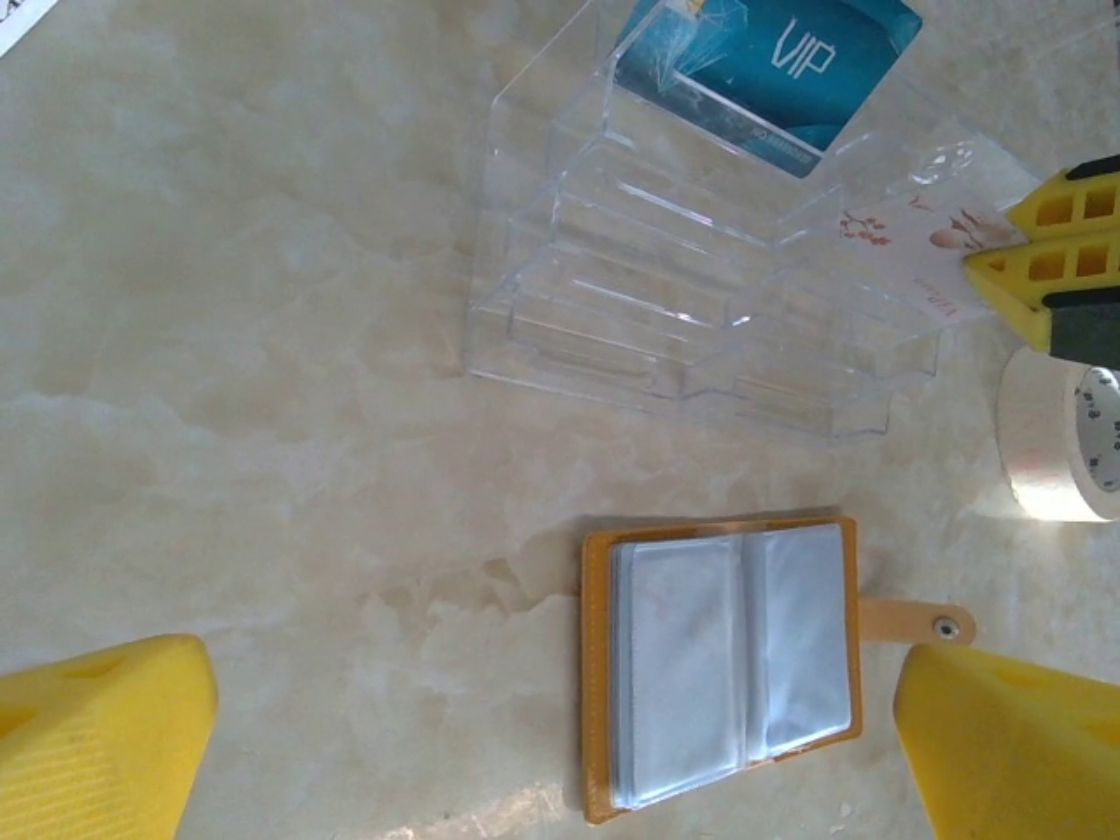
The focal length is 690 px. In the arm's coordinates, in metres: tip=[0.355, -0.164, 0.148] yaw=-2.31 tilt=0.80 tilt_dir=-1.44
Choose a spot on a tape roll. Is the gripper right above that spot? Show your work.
Tape roll: at (1059, 406)
Going straight down, the gripper lands at: (304, 588)
Offset right in the picture ~ 0.414 m
Offset up in the picture ~ 0.086 m
Picture right, in the arm's axes = (cos(yaw), sin(yaw)) = (cos(-2.31), sin(-2.31)) = (-0.674, -0.739)
Picture up, in the arm's axes = (-sin(yaw), cos(yaw)) = (0.739, -0.674)
Move = offset right * picture right + offset up * picture up = 0.414 * (-0.674, -0.739) + 0.086 * (0.739, -0.674) = (-0.215, -0.364) m
Target = tip + move = (0.355, -0.164) + (-0.215, -0.364) = (0.140, -0.528) m
Length of the move = sqrt((-0.215)**2 + (-0.364)**2) = 0.423 m
Lined up (within 0.02 m)? 0.423 >= 0.02, so no
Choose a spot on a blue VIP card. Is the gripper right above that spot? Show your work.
Blue VIP card: at (772, 74)
Going straight down, the gripper lands at: (304, 588)
Offset right in the picture ~ 0.104 m
Offset up in the picture ~ 0.153 m
Picture right, in the arm's axes = (cos(yaw), sin(yaw)) = (cos(-2.31), sin(-2.31)) = (-0.674, -0.739)
Picture up, in the arm's axes = (-sin(yaw), cos(yaw)) = (0.739, -0.674)
Move = offset right * picture right + offset up * picture up = 0.104 * (-0.674, -0.739) + 0.153 * (0.739, -0.674) = (0.043, -0.180) m
Target = tip + move = (0.355, -0.164) + (0.043, -0.180) = (0.398, -0.344) m
Length of the move = sqrt(0.043**2 + (-0.180)**2) = 0.185 m
Lined up (within 0.02 m)? 0.185 >= 0.02, so no
